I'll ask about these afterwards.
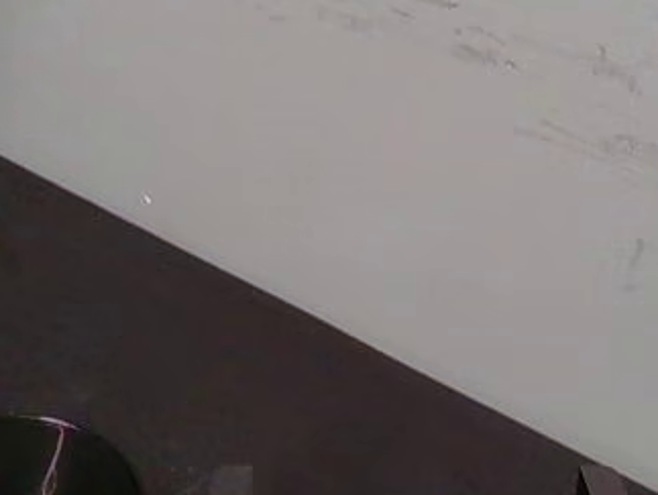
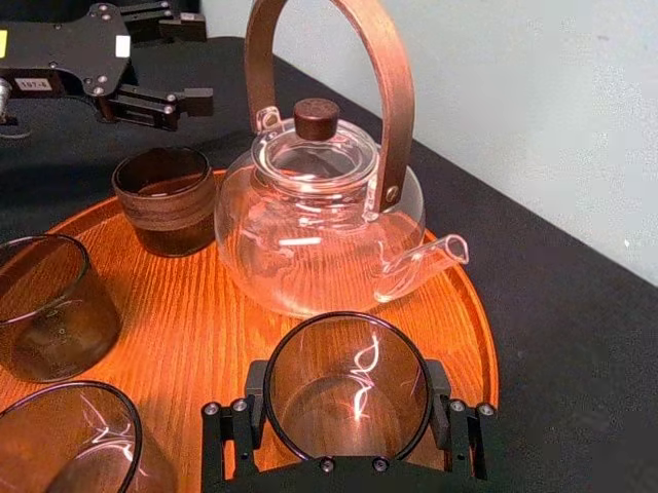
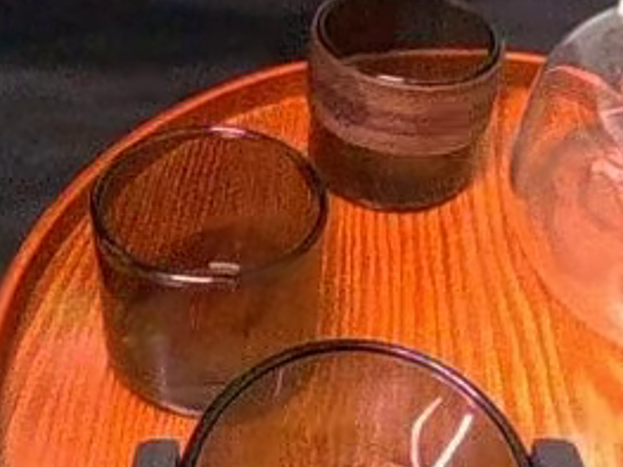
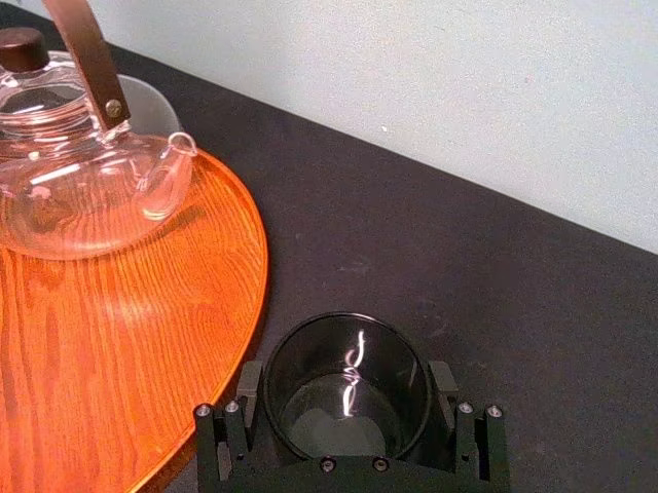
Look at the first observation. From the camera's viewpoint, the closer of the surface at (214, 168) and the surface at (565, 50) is the surface at (565, 50).
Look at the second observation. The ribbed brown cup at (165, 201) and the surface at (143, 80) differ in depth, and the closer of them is the ribbed brown cup at (165, 201).
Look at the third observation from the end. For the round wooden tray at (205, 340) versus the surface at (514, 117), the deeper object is the surface at (514, 117).
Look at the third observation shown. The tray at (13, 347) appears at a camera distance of 30 centimeters.
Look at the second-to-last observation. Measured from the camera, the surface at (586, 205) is 29 centimeters away.
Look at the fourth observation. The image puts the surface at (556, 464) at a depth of 19 centimeters.
